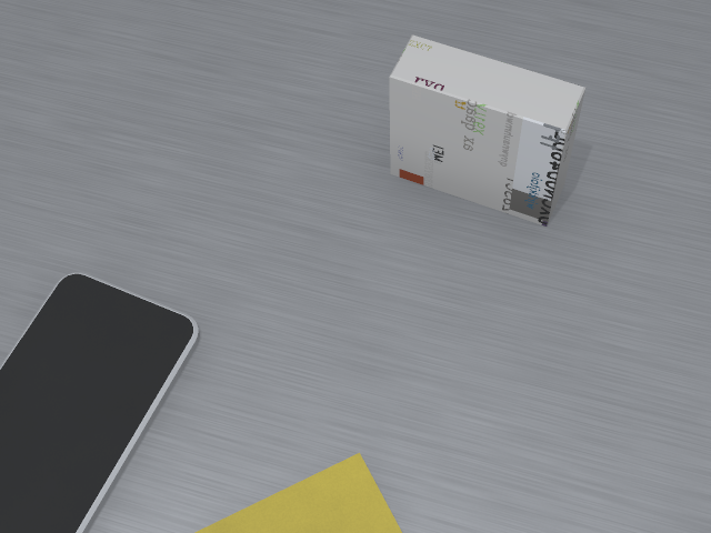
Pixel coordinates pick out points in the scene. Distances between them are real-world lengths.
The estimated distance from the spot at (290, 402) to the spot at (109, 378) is 8.3cm.
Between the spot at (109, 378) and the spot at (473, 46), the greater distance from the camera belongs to the spot at (473, 46).
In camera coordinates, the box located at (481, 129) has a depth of 50.9cm.
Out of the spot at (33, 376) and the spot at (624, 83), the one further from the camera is the spot at (624, 83).
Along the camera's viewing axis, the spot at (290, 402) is 50.9cm out.
